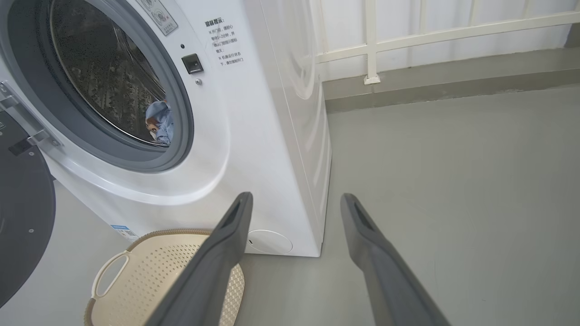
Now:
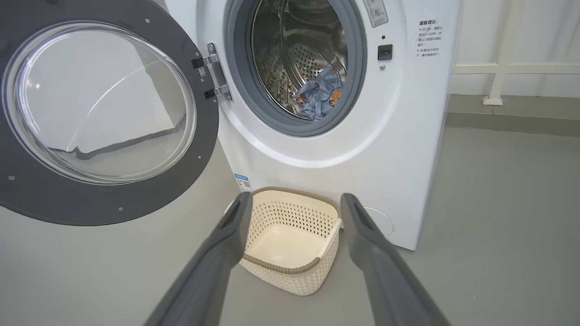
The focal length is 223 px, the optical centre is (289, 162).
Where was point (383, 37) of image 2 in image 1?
[182, 46]
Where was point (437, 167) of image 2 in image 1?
[335, 155]
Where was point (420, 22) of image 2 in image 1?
[206, 23]
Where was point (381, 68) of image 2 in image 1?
[198, 82]
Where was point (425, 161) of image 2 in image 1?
[284, 175]
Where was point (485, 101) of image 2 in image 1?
[365, 81]
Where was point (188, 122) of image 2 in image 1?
out of view
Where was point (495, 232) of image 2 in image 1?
[388, 210]
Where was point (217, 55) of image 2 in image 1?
[15, 95]
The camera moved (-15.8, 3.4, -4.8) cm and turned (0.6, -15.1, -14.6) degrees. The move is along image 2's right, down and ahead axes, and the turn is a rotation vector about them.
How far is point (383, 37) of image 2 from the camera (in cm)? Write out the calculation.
In image 1: (182, 46)
Lens distortion: small
Corrected for the turn = (182, 46) rotated by (-0.6, 15.1, 14.6) degrees = (276, 42)
Disparity in x = 276 − 383 = -107 px
Pixels from centre = 276 − 289 = -13 px
Depth = (focal length × move right − pixels from centre × move ahead) ÷ disparity = (223 × (-15.8) − (-13) × (-4.8)) ÷ (-107) = (-3523.4 − 62.4) ÷ (-107) = -3585.8 ÷ (-107) = 33.5 cm
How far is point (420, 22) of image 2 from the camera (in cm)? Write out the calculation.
In image 1: (206, 23)
Lens distortion: small
Corrected for the turn = (206, 23) rotated by (-0.6, 15.1, 14.6) degrees = (303, 23)
Disparity in x = 303 − 420 = -117 px
Pixels from centre = 303 − 289 = 14 px
Depth = (focal length × move right − pixels from centre × move ahead) ÷ disparity = (223 × (-15.8) − 14 × (-4.8)) ÷ (-117) = (-3523.4 − (-67.2)) ÷ (-117) = -3456.2 ÷ (-117) = 29.5 cm
